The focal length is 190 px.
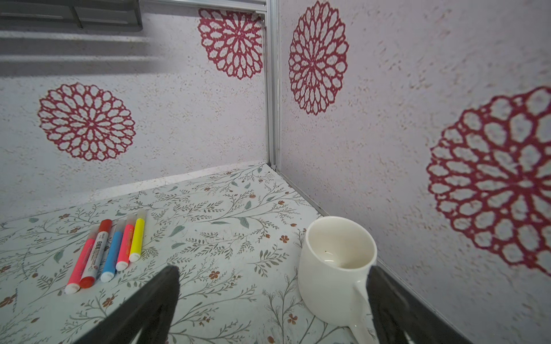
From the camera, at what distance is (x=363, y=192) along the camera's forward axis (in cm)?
37.5

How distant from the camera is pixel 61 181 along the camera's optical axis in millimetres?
465

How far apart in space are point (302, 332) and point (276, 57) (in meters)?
0.574

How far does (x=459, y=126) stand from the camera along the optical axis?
0.225 meters

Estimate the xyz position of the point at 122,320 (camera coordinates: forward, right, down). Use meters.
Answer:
(0.062, -0.049, 0.046)

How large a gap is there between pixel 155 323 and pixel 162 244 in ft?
1.035

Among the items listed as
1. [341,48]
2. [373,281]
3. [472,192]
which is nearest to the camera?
[373,281]

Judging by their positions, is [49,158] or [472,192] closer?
[472,192]

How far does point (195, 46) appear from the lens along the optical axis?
48.9 centimetres

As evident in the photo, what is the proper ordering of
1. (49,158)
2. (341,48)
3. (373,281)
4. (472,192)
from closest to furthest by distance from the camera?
(373,281) < (472,192) < (341,48) < (49,158)

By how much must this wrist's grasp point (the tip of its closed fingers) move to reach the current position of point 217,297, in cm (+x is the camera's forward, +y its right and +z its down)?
(16.9, -7.6, 11.6)

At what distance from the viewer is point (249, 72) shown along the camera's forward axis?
22.46 inches

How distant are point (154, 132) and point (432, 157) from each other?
1.960 ft

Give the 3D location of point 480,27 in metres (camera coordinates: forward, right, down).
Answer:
(0.197, 0.212, -0.134)

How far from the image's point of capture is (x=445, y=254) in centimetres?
26.4

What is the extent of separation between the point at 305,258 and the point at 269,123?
0.471m

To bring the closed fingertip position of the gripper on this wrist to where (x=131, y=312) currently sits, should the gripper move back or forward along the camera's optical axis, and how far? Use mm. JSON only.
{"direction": "back", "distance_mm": 29}

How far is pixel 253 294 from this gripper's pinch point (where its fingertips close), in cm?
20.7

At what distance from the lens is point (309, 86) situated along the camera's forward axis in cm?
46.4

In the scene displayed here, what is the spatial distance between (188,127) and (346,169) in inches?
17.17

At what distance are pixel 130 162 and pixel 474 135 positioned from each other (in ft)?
2.233

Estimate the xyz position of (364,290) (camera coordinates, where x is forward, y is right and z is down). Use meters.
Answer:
(0.188, 0.089, 0.114)

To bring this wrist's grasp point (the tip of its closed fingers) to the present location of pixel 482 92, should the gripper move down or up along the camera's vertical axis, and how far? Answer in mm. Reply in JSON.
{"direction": "up", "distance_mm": 125}

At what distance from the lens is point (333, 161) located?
435mm

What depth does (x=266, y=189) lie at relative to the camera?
49.9cm

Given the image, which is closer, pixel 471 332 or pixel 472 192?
pixel 472 192

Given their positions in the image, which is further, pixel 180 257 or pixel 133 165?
pixel 133 165
